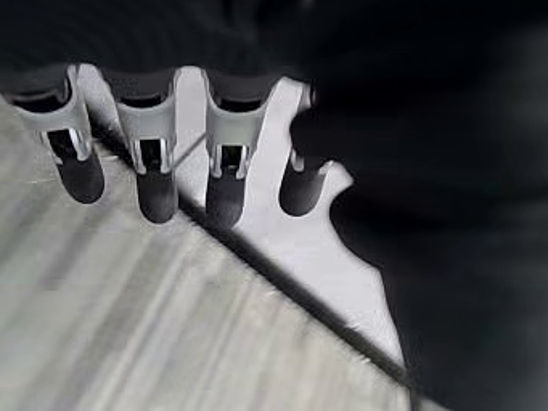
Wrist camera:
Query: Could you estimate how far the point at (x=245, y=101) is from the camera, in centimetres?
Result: 13.8
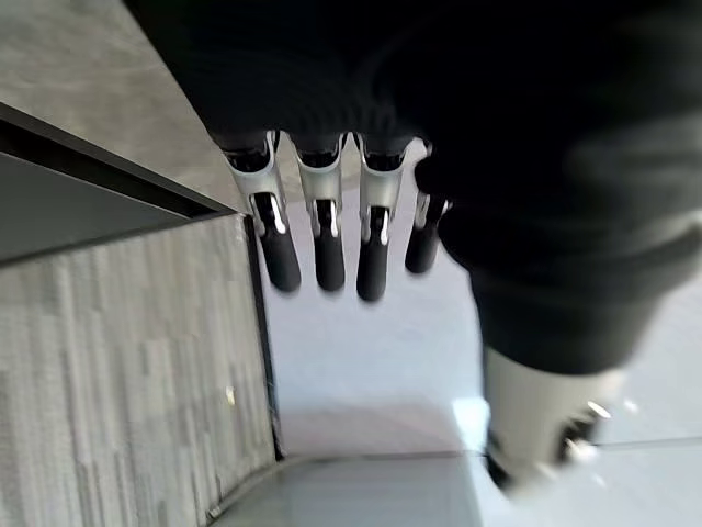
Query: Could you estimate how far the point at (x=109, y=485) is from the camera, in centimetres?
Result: 75.0
